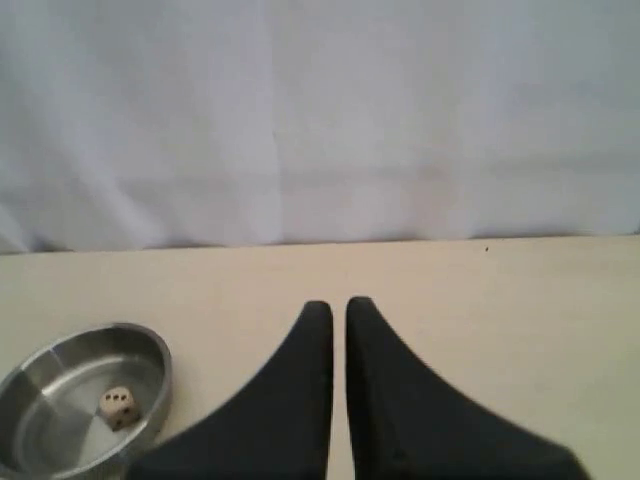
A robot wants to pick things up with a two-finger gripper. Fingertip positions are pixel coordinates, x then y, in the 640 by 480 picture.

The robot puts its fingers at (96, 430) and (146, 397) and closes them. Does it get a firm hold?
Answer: Yes

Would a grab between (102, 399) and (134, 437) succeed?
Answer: Yes

